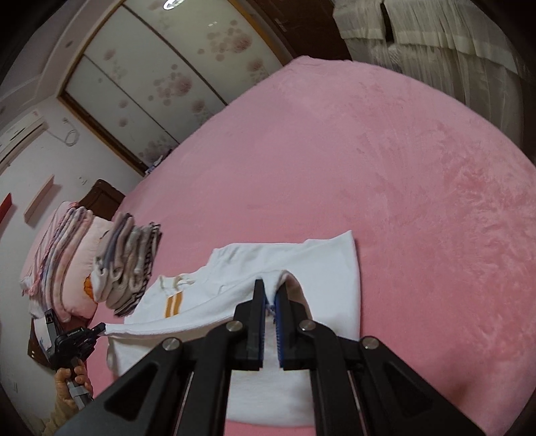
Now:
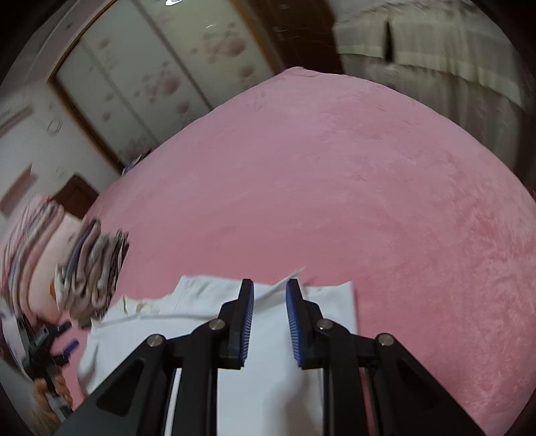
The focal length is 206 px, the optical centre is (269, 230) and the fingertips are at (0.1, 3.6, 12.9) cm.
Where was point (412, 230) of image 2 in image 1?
[404, 188]
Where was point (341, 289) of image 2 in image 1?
[345, 238]
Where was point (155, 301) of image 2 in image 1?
[191, 273]
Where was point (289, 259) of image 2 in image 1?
[305, 221]
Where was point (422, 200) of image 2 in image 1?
[413, 163]
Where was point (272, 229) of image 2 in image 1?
[290, 200]
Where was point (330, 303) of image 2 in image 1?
[336, 248]
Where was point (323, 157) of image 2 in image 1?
[329, 137]
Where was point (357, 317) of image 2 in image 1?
[359, 260]
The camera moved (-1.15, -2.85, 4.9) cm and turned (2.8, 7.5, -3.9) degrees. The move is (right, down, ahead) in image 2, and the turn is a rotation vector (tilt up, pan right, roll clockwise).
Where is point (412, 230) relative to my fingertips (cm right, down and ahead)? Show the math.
In image 1: (404, 188)
Lens distortion: significant, but it mostly cancels in the depth
Without the rotation = (404, 188) rotated by (-2.8, -7.5, 3.9) degrees = (369, 209)
Disparity in x = 369 - 412 = -43 px
Pixels from centre = 369 - 269 = 100 px
Depth = (focal length × move right - pixels from centre × move ahead) / disparity = (206 × (-1.15) - 100 × 4.9) / (-43) = (-236.9 - 490) / (-43) = -726.9 / (-43) = 16.9 cm
Right of the camera ≈ 14.3 cm
Down from the camera ≈ -0.1 cm
Offset = (right, down, depth) - fingertips = (14.3, -0.1, 16.9) - (0.1, 3.6, 12.9) = (14.2, -3.7, 4.0) cm
Would the fingertips close on that exact spot? no
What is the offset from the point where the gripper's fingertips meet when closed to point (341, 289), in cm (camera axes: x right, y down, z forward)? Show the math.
In image 1: (345, 238)
Lens distortion: too large to triangulate
Estimated depth ≈ 17.1 cm
Right of the camera ≈ 6.4 cm
Down from the camera ≈ 5.2 cm
Offset = (right, down, depth) - fingertips = (6.4, 5.2, 17.1) - (0.1, 3.6, 12.9) = (6.3, 1.6, 4.2) cm
Would the fingertips close on that exact spot? no
